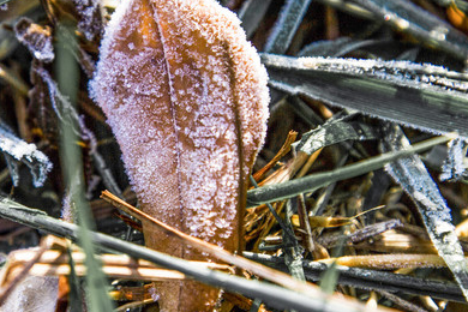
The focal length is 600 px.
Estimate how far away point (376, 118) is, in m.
0.11
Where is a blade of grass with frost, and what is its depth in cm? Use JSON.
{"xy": [387, 71], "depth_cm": 10.4}
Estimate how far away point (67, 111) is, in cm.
10.7
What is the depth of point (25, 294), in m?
0.10
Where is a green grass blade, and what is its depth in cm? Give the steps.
Pixel: (334, 175)
Edge pixels: (247, 202), (449, 139)
Apparent size = sqrt((449 - 247)**2 + (202 - 139)**2) = 212 px
Real size ~ 3.0 cm
Distance from the camera = focal length * real size / apparent size = 600 * 3.0 / 212 = 8.5 cm
